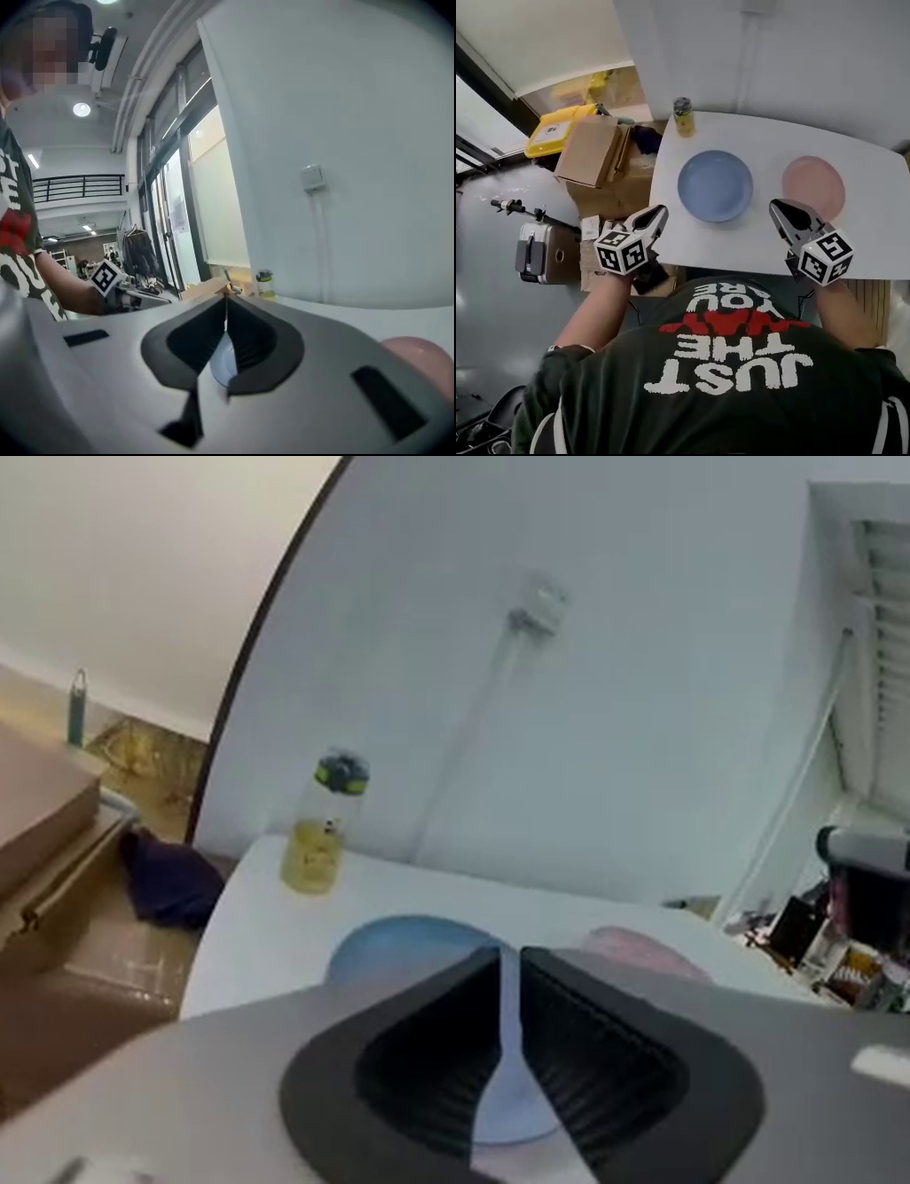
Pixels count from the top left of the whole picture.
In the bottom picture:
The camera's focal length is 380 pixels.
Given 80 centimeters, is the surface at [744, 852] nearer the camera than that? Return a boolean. False
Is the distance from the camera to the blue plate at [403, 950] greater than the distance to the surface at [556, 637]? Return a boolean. False
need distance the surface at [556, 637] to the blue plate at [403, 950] Approximately 552 millimeters
